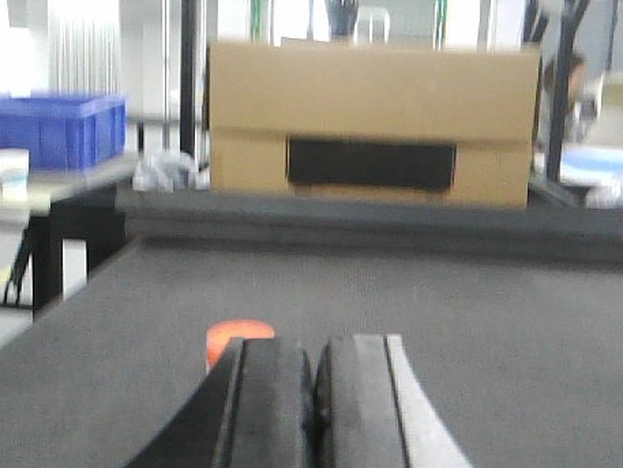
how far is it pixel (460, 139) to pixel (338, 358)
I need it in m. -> 0.886
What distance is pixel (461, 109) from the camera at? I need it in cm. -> 94.5
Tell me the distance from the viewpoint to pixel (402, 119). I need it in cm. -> 94.9
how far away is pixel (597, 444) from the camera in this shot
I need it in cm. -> 50.5
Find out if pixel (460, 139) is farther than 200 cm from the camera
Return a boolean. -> False
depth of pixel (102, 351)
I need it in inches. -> 24.6
